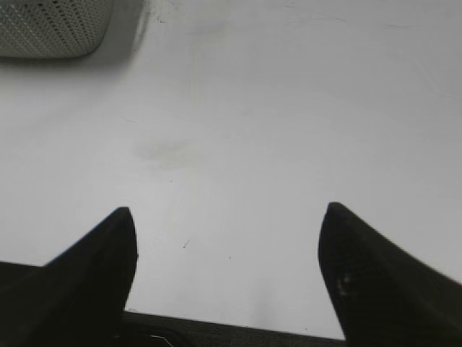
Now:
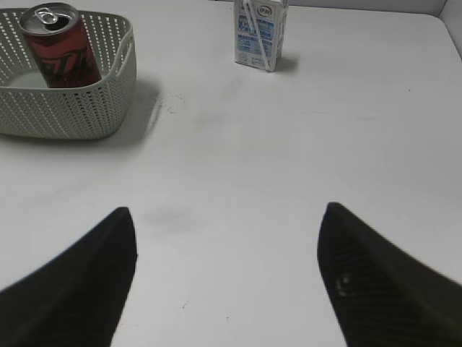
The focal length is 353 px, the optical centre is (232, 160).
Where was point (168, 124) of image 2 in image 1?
[158, 37]
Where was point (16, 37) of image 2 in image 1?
out of view
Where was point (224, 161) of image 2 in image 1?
[225, 84]
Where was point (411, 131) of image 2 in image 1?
[444, 44]
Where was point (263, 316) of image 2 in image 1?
[266, 256]
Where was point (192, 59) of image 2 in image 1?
out of view
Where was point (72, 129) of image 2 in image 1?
[45, 47]
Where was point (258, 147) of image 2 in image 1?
[264, 65]
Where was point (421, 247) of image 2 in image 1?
[442, 182]
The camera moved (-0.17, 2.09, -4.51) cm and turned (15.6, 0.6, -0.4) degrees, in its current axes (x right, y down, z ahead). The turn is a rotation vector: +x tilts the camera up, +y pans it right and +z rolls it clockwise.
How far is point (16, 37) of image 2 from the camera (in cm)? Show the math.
In image 1: out of view, so can't triangulate
Depth ~ 46.0 cm
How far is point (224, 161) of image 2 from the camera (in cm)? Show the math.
In image 1: (225, 84)
Lens distortion: small
With the camera's turn undone = (225, 84) rotated by (-15.6, -0.6, 0.4) degrees = (222, 181)
Parallax in y = 181 - 161 = 20 px
Pixels from centre = 181 - 160 = 21 px
Depth = (focal length * move down - pixels from centre * move ahead) / parallax = (353 * 2.09 - 21 * (-4.51)) / 20 = (737.77 - (-94.71)) / 20 = 832.48 / 20 = 41.6 cm
